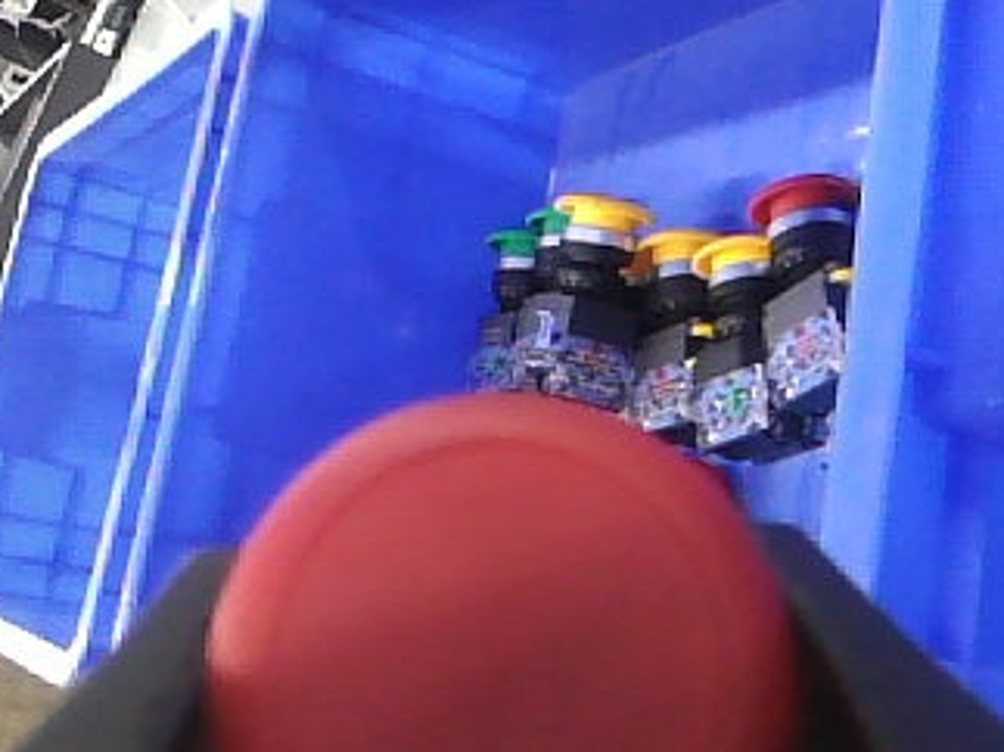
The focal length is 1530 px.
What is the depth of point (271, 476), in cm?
64.4
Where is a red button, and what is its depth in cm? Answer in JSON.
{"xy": [508, 688], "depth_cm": 9.3}
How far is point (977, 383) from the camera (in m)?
0.272
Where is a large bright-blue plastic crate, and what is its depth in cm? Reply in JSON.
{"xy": [35, 529], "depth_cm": 104.1}
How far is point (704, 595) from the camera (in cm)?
9.5
